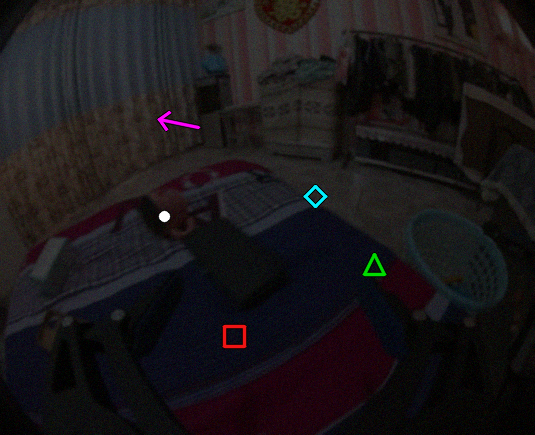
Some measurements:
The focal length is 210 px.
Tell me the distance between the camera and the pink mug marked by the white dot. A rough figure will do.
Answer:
around 0.30 metres
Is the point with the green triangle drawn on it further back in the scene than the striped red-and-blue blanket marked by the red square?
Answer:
yep
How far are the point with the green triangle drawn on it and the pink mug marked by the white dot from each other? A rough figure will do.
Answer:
around 0.31 metres
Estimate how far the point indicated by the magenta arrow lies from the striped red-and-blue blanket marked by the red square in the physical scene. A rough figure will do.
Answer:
around 2.77 metres
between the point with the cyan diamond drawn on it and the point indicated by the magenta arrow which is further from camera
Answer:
the point indicated by the magenta arrow
